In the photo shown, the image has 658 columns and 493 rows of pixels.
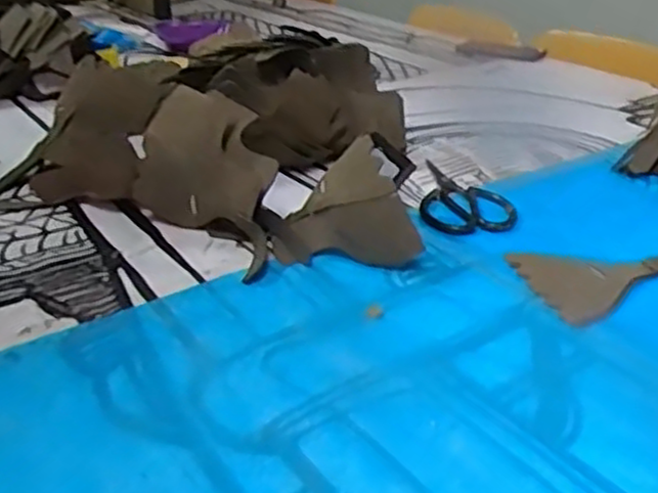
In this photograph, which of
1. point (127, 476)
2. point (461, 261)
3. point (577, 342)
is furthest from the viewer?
point (461, 261)

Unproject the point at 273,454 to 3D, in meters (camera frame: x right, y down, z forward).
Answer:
(-0.036, 0.136, 0.503)

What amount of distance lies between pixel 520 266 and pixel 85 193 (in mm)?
462

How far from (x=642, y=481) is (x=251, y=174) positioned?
42.2cm

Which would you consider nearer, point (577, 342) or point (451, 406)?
point (451, 406)

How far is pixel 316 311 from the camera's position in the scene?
651 millimetres

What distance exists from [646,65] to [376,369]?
123.6 centimetres

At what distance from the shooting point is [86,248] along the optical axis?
30.47 inches

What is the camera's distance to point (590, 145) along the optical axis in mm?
985

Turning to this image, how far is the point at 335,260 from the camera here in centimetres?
72.1

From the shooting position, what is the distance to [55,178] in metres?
0.80

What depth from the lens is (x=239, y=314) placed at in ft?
2.13

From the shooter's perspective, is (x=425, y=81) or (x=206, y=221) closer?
(x=206, y=221)

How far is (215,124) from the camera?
760 mm

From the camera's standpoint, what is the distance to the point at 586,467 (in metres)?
0.49

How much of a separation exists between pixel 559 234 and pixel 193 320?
1.188ft

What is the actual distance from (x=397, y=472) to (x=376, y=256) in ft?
0.86

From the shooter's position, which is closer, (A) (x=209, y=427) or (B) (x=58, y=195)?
(A) (x=209, y=427)

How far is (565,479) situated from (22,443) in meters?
0.35

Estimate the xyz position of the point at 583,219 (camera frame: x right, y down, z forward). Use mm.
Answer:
(257, -27, 773)

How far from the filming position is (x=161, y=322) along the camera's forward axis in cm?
64.0

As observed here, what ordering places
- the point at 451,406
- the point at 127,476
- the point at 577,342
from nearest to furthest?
the point at 127,476 → the point at 451,406 → the point at 577,342

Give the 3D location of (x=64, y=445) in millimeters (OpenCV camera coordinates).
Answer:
(-176, 133, 513)
